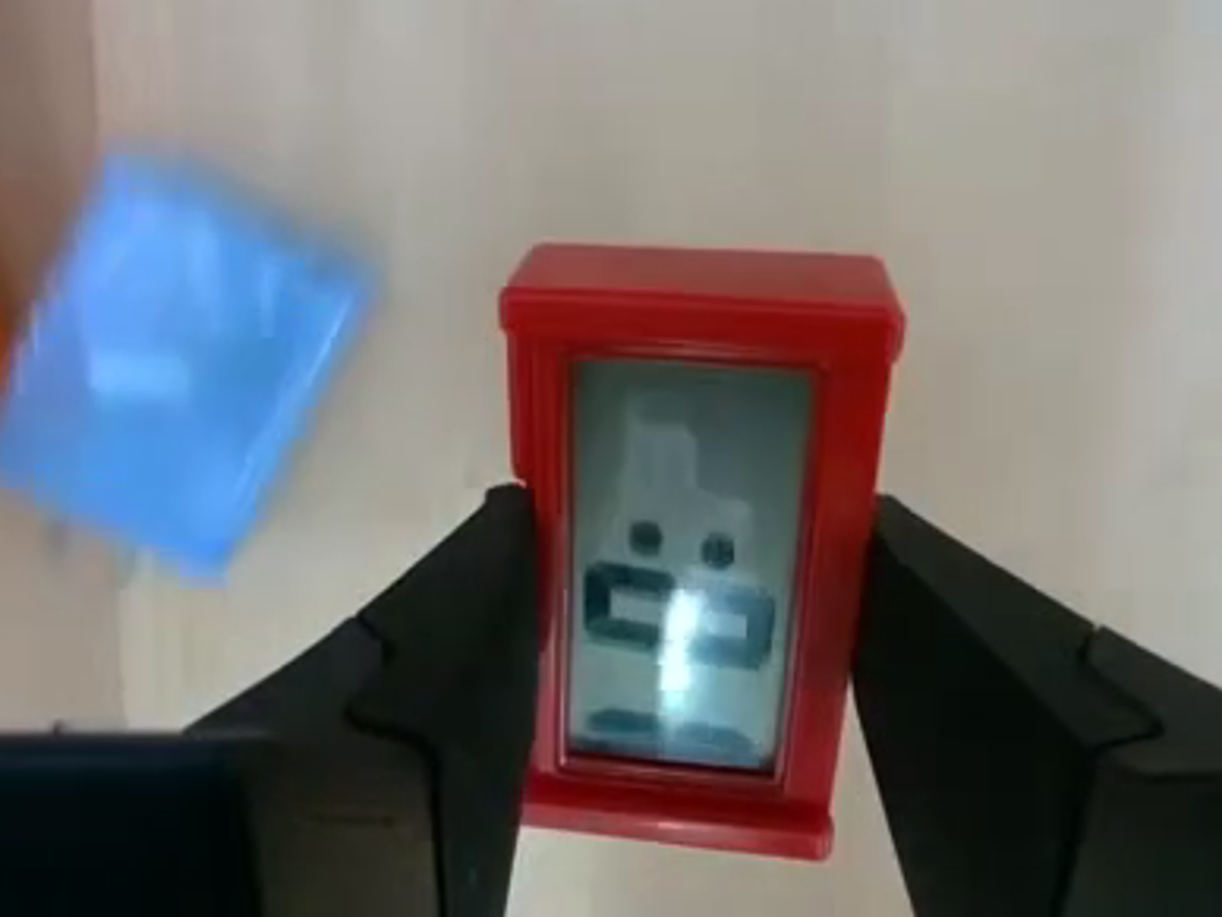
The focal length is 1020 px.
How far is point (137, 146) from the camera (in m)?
0.180
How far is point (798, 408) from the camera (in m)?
0.093
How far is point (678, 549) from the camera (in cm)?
10.0
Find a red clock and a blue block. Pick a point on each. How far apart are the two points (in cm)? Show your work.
Red clock: at (697, 360), depth ≈ 9.1 cm
Blue block: at (199, 307), depth ≈ 15.9 cm
Gap in the image plane ≈ 7.1 cm
Depth gap = 15.9 - 9.1 = 6.8 cm
Straight-line distance = √(gap in the image plane² + depth gap²) = √(7.1² + 6.8²) = 9.8 cm
